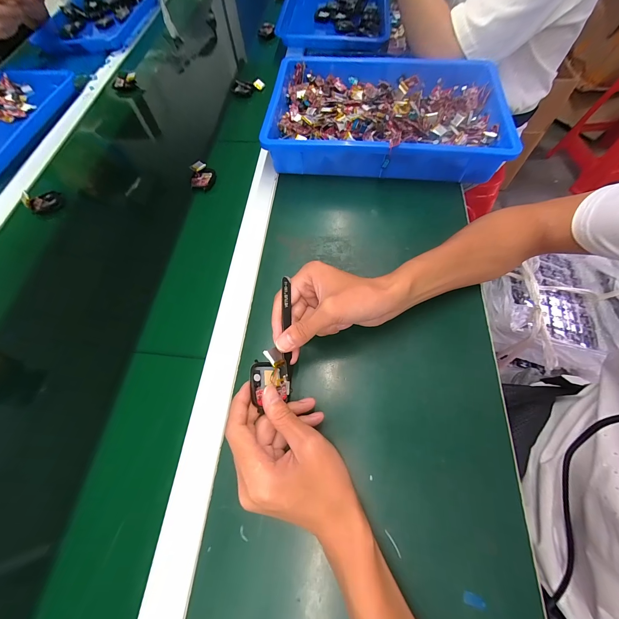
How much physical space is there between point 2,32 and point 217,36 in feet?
3.38

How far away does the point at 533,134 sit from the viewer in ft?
3.60

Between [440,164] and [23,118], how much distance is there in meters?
0.82

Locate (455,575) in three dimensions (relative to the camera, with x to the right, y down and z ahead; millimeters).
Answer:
(128, 233, 235)

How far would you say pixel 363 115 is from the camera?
0.40 metres

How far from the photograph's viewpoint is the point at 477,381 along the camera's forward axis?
0.32m

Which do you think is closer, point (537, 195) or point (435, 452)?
point (435, 452)

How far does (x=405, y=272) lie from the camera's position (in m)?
0.28

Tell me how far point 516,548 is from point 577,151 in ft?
6.41

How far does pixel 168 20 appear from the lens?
0.70m

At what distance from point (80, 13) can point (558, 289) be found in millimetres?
1434

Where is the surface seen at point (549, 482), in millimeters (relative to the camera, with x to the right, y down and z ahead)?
(295, 213, 331)

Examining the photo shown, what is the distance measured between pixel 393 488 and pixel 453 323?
20.4cm

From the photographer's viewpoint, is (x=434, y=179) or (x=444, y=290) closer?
(x=444, y=290)

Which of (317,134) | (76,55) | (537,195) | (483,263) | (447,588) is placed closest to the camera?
(447,588)

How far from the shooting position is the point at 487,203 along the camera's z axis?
0.91m

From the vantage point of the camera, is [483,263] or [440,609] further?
[483,263]

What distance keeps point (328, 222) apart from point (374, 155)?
0.376ft

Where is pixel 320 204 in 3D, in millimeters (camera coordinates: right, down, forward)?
(18, -168, 431)

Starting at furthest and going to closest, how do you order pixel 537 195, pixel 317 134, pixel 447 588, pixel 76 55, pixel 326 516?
pixel 537 195, pixel 76 55, pixel 317 134, pixel 447 588, pixel 326 516

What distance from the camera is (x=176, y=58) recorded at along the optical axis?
3.152ft

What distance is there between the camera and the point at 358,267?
1.217 ft

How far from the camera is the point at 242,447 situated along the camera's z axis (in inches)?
8.28
